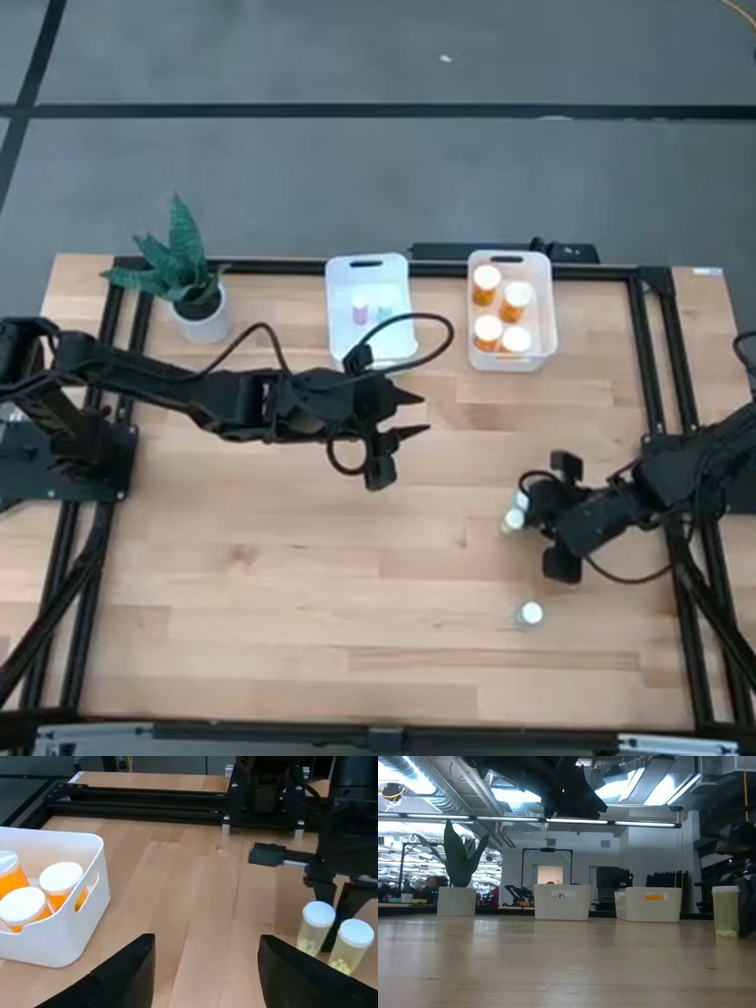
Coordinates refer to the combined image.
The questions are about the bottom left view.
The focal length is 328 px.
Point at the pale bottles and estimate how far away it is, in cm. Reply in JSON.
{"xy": [351, 946], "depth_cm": 28.1}
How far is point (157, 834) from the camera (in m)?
0.511
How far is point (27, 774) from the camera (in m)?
2.870
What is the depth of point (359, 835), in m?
0.244
